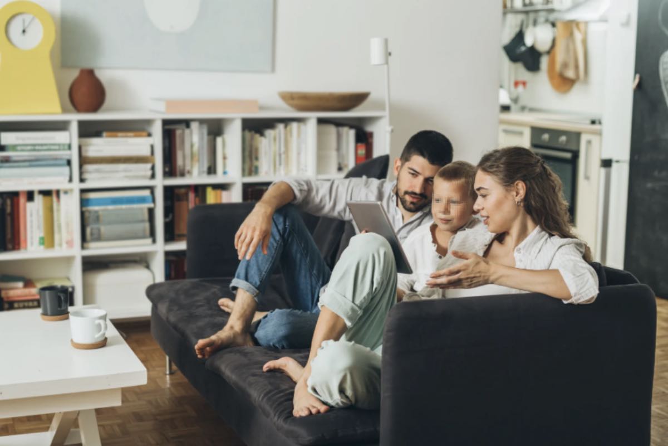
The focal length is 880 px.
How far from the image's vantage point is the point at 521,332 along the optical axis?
1.92 m

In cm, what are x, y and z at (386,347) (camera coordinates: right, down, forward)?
(11, 26, 183)

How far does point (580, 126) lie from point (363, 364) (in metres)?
3.78

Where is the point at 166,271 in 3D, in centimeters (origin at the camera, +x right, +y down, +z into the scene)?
(-77, 22, 405)

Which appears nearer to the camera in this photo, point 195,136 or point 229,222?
point 229,222

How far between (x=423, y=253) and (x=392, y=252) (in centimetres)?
28

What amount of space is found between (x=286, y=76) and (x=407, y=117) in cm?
71

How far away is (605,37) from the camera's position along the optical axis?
19.5ft

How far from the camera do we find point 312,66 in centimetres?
435

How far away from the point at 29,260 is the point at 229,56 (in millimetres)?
1320

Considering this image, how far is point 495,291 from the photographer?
216 centimetres

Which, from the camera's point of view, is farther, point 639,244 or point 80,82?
point 639,244

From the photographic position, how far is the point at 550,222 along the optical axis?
6.90 feet

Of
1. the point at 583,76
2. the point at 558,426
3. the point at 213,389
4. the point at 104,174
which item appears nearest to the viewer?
the point at 558,426

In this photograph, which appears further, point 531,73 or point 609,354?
point 531,73

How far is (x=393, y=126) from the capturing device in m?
4.56

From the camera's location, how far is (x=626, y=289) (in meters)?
2.02

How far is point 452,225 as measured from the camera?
2449 millimetres

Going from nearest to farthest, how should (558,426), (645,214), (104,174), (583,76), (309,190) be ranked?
1. (558,426)
2. (309,190)
3. (104,174)
4. (645,214)
5. (583,76)

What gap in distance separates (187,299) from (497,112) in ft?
8.22

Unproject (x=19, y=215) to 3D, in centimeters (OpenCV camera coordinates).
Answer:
(-133, -3, 373)

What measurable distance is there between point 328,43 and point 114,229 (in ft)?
4.62

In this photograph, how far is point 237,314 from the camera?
260cm
